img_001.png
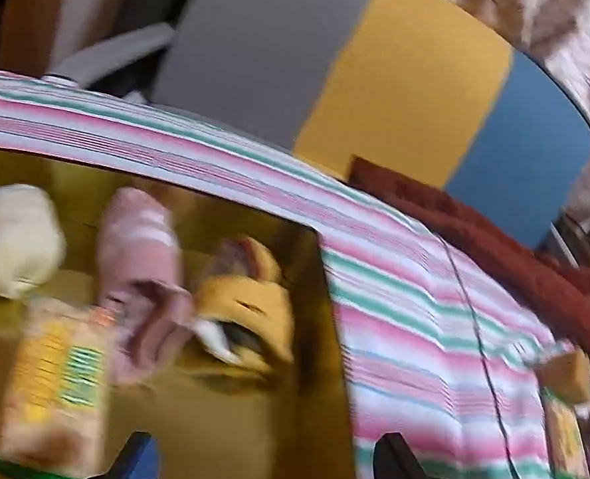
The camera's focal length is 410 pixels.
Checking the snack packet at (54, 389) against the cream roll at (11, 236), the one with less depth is the snack packet.
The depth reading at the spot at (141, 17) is 0.912 m.
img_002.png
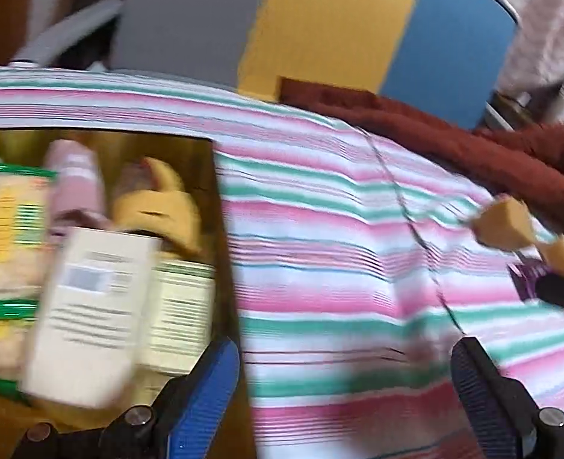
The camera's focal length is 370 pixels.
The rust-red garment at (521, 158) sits 0.472 m from the camera.
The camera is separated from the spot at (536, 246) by 0.399 m.
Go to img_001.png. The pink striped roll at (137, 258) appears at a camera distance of 0.211 m.
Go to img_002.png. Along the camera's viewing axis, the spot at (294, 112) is 0.481 m out.
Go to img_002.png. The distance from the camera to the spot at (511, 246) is 0.387 m.
